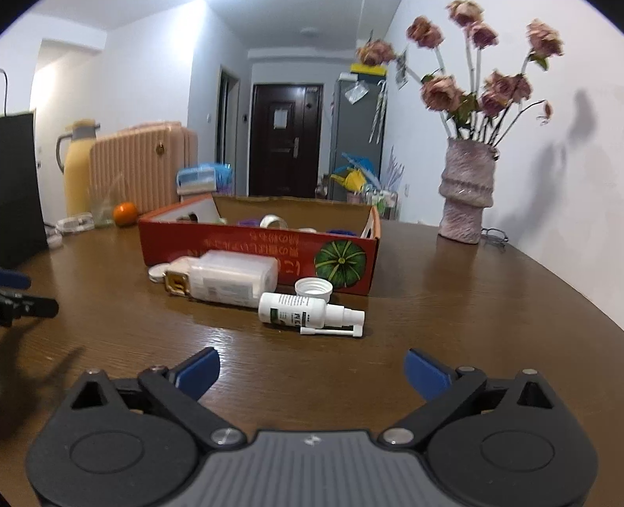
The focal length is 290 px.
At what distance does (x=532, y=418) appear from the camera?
0.157 feet

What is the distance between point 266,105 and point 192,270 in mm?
4951

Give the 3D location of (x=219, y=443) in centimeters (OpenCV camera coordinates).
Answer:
(-2.0, 3.9, 5.0)

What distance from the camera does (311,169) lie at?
4.796 meters

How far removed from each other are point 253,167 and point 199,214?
15.143 feet

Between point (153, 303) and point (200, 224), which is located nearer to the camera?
point (153, 303)

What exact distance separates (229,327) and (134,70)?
351.0cm

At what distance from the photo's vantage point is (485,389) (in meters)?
0.073

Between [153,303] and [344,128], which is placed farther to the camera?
[344,128]

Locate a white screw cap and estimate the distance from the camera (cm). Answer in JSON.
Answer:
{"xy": [313, 288], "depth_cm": 31.1}

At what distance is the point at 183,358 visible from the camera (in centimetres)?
21.3

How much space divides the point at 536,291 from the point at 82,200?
3.600ft

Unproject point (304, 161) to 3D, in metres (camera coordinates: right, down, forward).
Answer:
(-0.123, -1.553, 4.764)

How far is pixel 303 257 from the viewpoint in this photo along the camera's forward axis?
33.2cm

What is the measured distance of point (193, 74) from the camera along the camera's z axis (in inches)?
95.71

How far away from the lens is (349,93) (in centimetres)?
280.6

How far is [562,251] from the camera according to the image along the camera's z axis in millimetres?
464

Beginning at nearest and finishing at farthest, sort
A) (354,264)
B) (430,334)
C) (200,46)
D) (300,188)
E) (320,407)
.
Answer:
(320,407) → (430,334) → (354,264) → (200,46) → (300,188)

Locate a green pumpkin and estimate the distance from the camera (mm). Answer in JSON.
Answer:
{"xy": [340, 264], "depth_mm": 326}

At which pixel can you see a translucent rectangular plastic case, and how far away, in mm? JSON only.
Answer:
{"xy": [234, 277], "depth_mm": 285}
